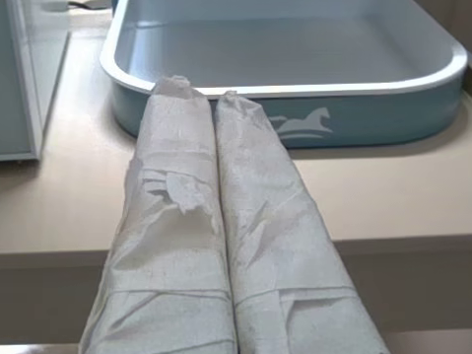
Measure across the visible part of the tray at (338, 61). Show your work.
Actual size ≈ 32.9 cm
Edges: (105, 71), (466, 57)
Apparent size = √((466 - 105)² + (71 - 57)²) = 361 px
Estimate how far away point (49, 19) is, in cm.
64.7
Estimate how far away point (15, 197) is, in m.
0.519
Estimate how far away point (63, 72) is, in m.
0.726
